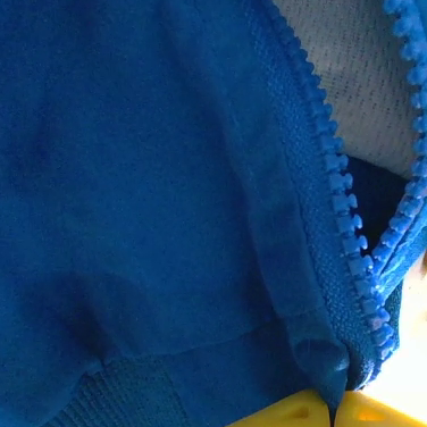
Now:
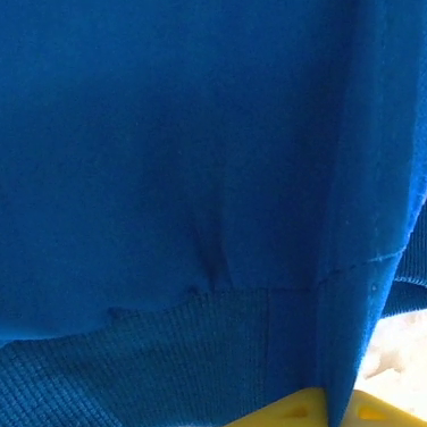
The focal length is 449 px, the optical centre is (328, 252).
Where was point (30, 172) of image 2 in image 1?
out of view
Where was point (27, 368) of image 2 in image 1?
out of view
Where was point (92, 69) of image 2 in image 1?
out of view
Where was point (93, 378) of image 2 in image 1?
out of view
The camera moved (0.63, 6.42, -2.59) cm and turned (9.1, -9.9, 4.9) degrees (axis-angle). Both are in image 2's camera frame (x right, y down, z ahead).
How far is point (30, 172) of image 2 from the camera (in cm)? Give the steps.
In image 1: out of view, so can't triangulate
Depth by eye ≈ 12.6 cm
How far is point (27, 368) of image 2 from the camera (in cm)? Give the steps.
In image 1: out of view, so can't triangulate
Depth by eye ≈ 12.8 cm
